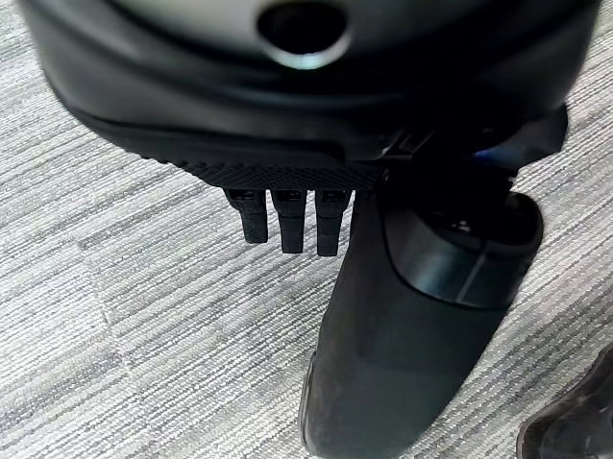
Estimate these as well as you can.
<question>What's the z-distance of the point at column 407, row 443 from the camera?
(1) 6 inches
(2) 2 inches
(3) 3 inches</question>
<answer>(3)</answer>
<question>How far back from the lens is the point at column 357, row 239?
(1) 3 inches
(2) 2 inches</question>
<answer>(1)</answer>
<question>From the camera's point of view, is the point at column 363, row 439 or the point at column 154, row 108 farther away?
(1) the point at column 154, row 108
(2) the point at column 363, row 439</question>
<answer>(2)</answer>
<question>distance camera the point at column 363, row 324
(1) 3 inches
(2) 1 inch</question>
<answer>(1)</answer>
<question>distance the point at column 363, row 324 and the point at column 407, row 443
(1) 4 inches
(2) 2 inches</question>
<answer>(2)</answer>
